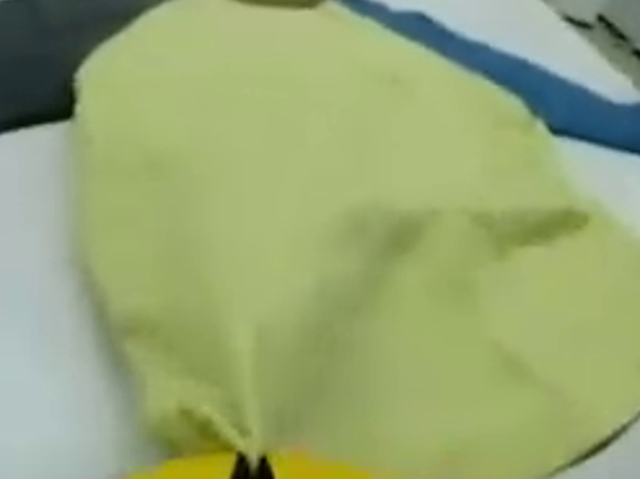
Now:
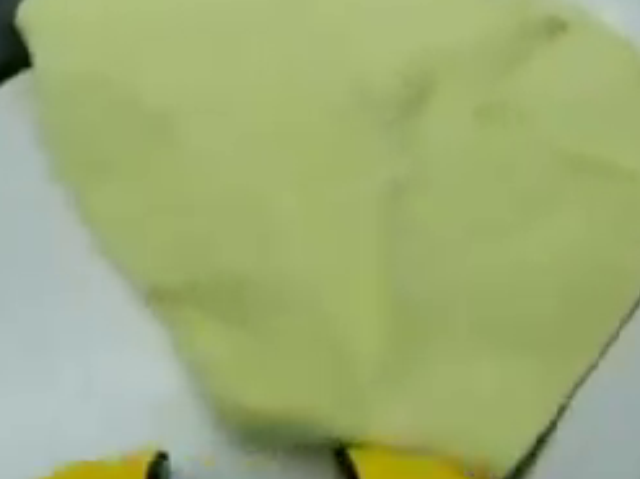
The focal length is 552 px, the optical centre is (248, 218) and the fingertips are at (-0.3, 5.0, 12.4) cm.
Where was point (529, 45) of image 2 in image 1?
[539, 230]
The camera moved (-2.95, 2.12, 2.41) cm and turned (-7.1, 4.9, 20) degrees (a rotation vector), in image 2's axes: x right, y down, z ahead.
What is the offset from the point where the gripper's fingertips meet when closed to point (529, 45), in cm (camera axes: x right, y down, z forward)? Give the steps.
In image 1: (539, 230)
Lens distortion: too large to triangulate
Depth by eye ≈ 27.1 cm
Right of the camera ≈ 15.9 cm
Down from the camera ≈ -9.8 cm
From the fingertips = (right, down, depth) − fingertips = (15.9, -9.8, 27.1) − (-0.3, 5.0, 12.4) = (16.2, -14.8, 14.7) cm
Would closing now pinch that exact spot? no
